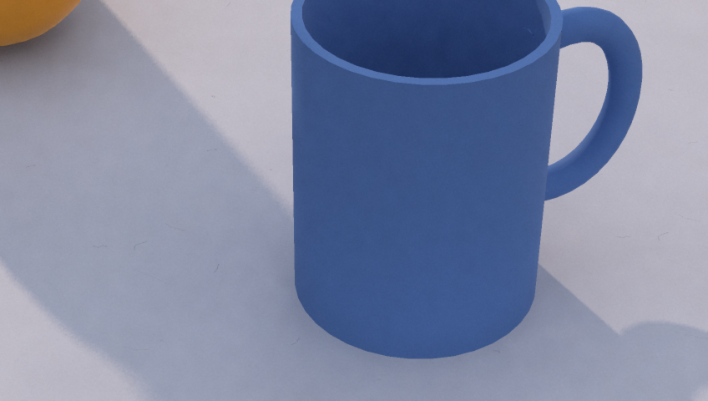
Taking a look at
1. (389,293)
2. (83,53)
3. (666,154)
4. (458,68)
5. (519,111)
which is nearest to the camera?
(519,111)

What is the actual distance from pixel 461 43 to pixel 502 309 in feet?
0.256

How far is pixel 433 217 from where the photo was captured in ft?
1.334

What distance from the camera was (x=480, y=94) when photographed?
38.7 centimetres

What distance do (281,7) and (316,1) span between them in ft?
0.561

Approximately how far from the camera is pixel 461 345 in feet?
1.429

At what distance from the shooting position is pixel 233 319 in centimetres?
44.9

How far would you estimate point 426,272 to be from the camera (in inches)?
16.44

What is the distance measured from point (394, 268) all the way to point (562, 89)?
0.513 ft

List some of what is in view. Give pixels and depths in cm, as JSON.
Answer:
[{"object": "mug", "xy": [436, 161], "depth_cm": 39.6}]

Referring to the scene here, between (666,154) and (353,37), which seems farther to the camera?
(666,154)

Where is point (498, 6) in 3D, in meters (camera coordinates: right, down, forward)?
(0.040, -0.054, 0.438)

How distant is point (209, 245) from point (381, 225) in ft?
0.275

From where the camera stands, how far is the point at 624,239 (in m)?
0.481

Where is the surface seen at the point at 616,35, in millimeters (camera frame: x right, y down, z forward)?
(74, -46, 440)

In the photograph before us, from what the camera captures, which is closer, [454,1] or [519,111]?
[519,111]

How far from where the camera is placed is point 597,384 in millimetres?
428

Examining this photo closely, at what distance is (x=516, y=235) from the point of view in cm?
42.3
